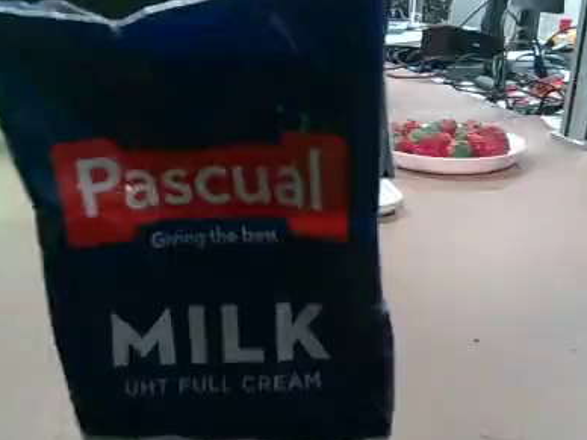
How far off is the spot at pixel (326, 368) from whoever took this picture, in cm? 11.9
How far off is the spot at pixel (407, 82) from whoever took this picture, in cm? 132.2
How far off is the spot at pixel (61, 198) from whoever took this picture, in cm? 10.8
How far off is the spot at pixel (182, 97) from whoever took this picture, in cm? 10.0
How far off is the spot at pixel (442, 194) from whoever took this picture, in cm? 61.0
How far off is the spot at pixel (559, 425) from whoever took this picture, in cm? 28.0
